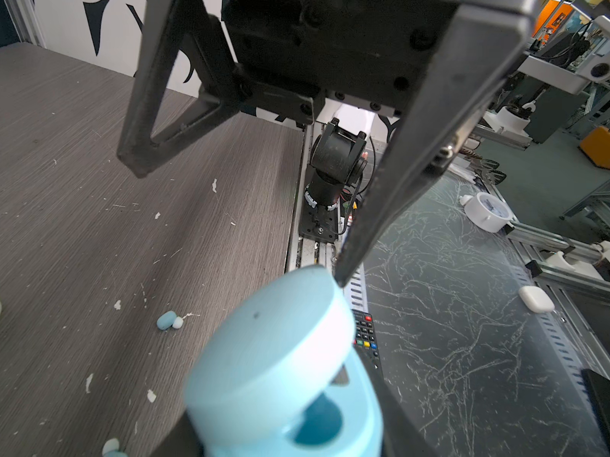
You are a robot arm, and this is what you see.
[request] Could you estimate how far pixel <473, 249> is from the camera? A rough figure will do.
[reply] 56 centimeters
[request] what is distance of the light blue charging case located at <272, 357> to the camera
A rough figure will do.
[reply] 6 centimeters
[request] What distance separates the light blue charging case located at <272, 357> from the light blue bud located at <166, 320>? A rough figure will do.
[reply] 29 centimeters
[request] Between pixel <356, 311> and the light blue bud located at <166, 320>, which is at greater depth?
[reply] Pixel <356, 311>
